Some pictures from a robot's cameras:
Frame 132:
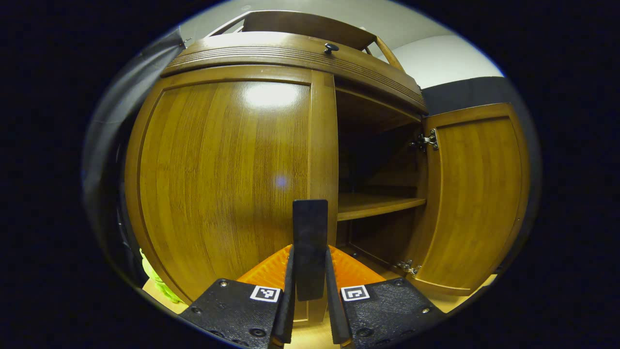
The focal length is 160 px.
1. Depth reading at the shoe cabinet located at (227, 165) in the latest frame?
Estimated at 14.3 cm.
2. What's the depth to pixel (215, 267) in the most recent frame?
Maybe 13.0 cm.
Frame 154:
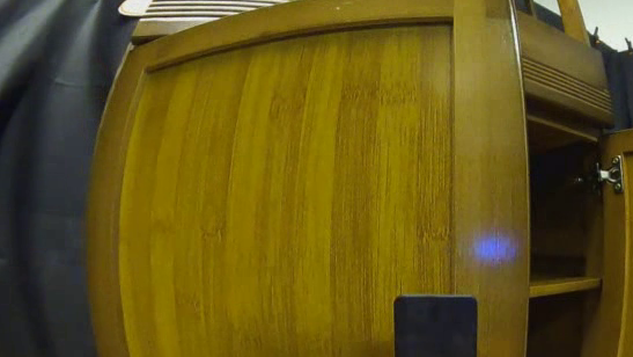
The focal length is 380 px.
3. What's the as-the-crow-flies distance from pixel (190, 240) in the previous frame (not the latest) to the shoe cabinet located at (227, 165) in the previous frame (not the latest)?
10.9 cm
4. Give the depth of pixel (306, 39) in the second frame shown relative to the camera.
That's 18.5 cm.
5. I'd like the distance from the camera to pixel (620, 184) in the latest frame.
Somewhere near 33.1 cm.
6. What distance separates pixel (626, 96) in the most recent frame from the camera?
Roughly 98.8 cm.
